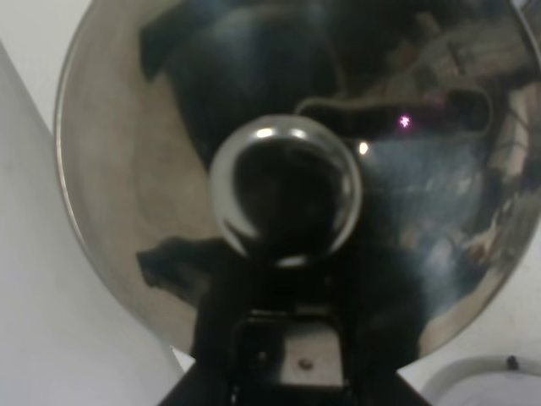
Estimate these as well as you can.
<question>Estimate the distance between the camera and the point at (35,56). Report lengths in cm.</question>
<answer>32.7 cm</answer>
<question>Determine the distance from the point at (88,390) to the point at (471,370). Report lengths in cm.</question>
<answer>26.1 cm</answer>
<question>Now determine: the point at (471,370) or the point at (28,111), which is farther from the camera?</question>
<answer>the point at (28,111)</answer>
<question>Does the point at (88,390) sit beyond the 30 cm mark from the camera? Return a boolean.</question>
<answer>true</answer>
<question>Depth estimate for the point at (10,244), please. Report lengths in cm.</question>
<answer>36.3 cm</answer>
